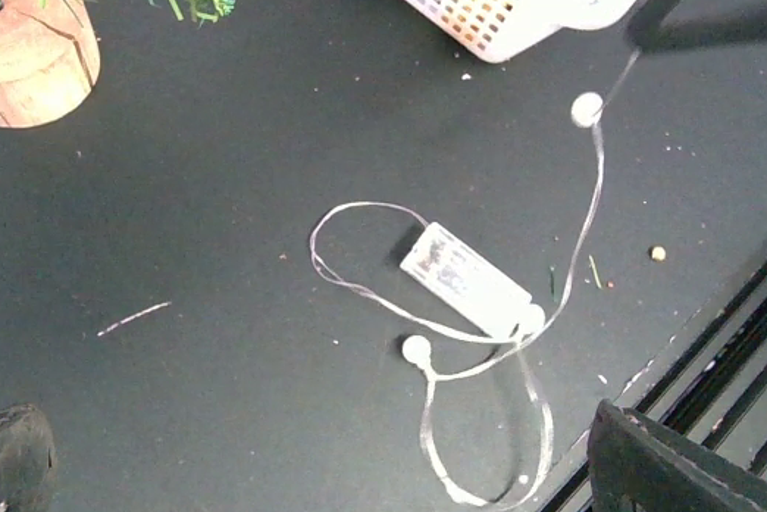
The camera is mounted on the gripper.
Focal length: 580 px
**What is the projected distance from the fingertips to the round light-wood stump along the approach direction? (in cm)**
23.9 cm

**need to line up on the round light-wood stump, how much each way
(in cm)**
16.2 cm left, 2.1 cm up

